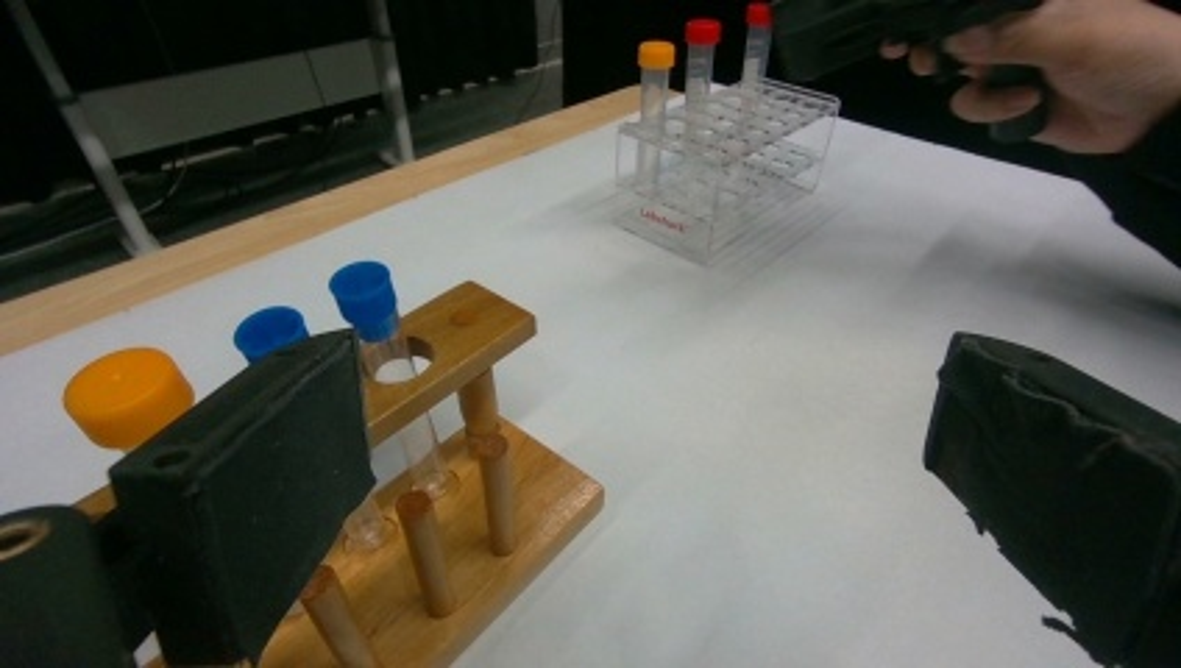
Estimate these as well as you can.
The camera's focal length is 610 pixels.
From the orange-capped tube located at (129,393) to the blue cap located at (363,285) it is 6 centimeters.
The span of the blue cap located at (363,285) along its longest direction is 2 centimeters.
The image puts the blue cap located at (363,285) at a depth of 16 centimeters.
